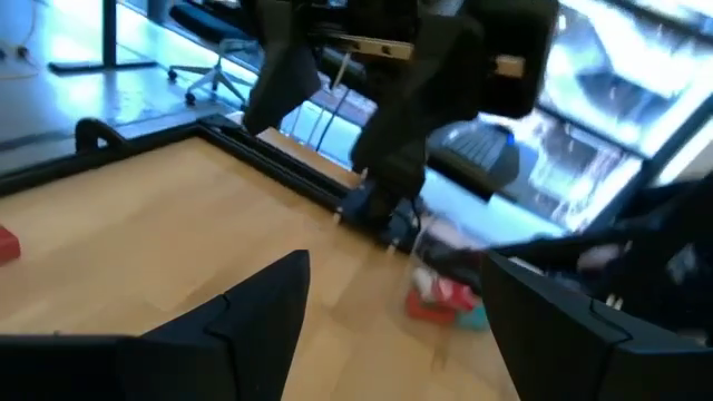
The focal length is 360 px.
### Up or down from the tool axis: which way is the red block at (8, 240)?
Down.

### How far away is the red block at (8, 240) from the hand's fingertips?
Approximately 16.4 inches.

